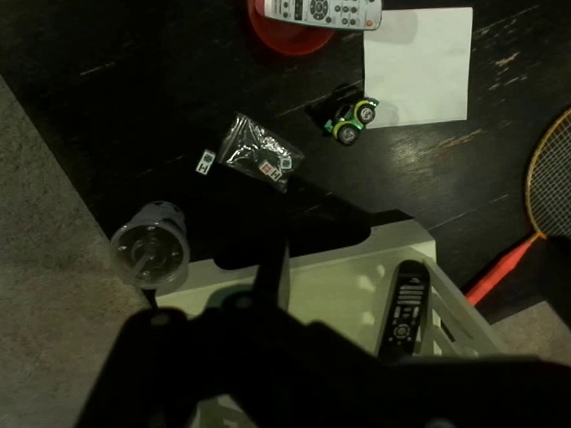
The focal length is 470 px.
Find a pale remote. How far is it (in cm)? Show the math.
Location: (325, 9)
Edges: (255, 1), (381, 13)
Apparent span = √((381 - 255)² + (13 - 1)²) = 127 px
Real span ≈ 16.6 cm
Distance = focal length × real span / apparent span = 470 × 16.6 / 127 = 61.4 cm
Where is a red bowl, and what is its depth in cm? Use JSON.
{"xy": [291, 43], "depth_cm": 64.6}
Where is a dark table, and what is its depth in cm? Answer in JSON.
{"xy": [421, 164], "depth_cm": 77.0}
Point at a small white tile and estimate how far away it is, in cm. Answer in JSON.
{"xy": [206, 162], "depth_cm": 68.7}
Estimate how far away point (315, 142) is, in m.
0.719
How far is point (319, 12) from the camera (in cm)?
60.2
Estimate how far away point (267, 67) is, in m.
0.668
